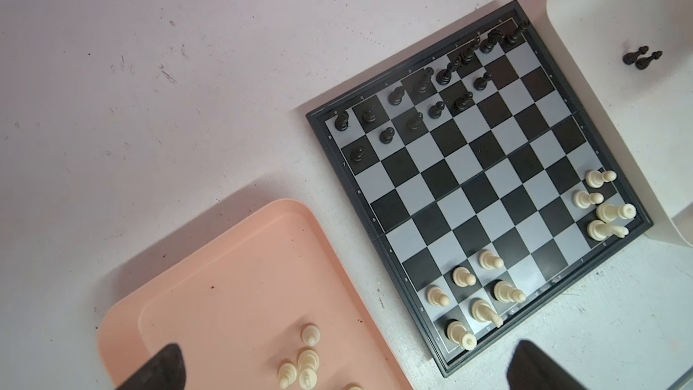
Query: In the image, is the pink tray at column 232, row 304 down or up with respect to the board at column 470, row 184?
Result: down
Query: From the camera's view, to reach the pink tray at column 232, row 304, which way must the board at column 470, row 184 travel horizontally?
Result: left
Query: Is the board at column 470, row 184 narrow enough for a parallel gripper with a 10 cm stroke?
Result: no
